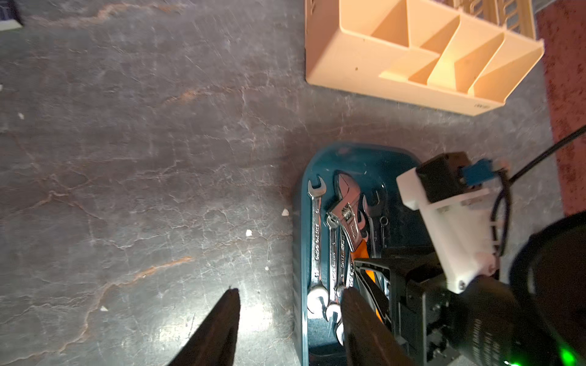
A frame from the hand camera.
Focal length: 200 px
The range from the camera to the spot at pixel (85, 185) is 19.8 cm.
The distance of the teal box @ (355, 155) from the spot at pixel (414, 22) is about 17.8 cm.
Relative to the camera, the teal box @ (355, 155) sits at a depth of 23.9 cm.
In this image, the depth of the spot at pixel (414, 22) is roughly 25.6 cm.
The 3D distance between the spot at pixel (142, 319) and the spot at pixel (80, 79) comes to 23.3 cm.
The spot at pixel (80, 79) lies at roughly 20.7 cm from the camera.
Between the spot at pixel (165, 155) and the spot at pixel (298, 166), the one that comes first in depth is the spot at pixel (165, 155).
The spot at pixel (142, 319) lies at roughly 19.9 cm from the camera.
